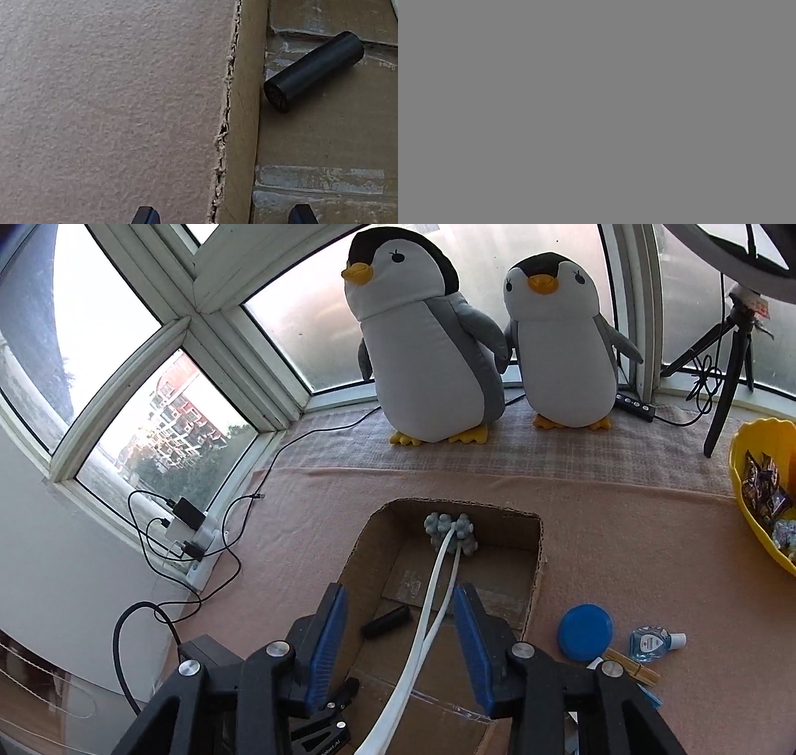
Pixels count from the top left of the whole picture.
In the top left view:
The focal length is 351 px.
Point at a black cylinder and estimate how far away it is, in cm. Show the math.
Pixel: (313, 72)
Edge pixels: (304, 56), (324, 84)
Size in pixels = √((324 - 304)² + (84 - 56)²) = 34 px
Real size ≈ 1.5 cm
Distance from the camera = focal length × real size / size in pixels = 351 × 1.5 / 34 = 15.5 cm
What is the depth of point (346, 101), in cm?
15.5
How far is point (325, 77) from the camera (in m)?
0.149
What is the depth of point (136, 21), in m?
0.181
